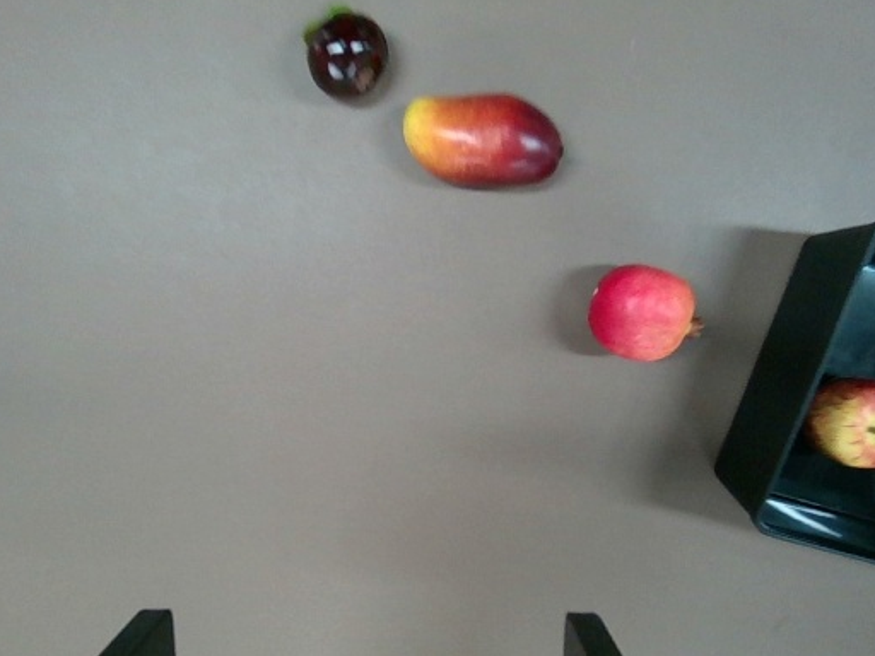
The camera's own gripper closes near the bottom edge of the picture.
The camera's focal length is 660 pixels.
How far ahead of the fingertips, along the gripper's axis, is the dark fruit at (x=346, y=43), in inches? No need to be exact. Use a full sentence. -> Measured along the approach axis, the fingertips are short of the dark fruit at (x=346, y=43) by 13 in.
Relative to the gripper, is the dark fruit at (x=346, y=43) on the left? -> yes
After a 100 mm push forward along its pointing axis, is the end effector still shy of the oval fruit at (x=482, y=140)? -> yes
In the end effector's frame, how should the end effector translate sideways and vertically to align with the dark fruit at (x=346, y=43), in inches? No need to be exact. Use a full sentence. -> The sideways and vertical offset from the gripper's axis to the dark fruit at (x=346, y=43) is 1 in left and 11 in up.
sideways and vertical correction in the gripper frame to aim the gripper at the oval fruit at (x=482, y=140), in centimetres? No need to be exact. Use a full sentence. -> To line the gripper up with the oval fruit at (x=482, y=140) in its own frame, it should move 6 cm right and 22 cm up.
